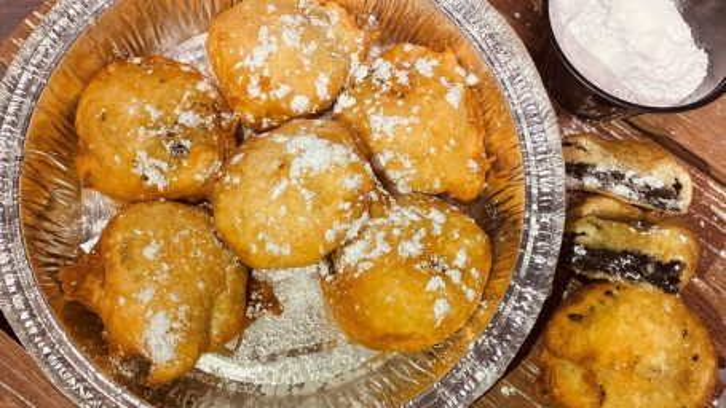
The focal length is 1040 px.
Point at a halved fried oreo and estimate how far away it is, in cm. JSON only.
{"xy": [632, 251], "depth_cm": 39.8}
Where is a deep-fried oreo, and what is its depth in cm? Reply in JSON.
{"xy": [627, 172], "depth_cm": 40.4}
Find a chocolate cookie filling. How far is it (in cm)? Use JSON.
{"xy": [631, 184], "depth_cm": 40.4}
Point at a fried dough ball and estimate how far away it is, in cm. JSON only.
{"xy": [161, 287], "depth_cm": 36.0}
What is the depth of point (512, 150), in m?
0.39
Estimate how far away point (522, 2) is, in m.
0.43
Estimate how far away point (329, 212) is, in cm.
36.0
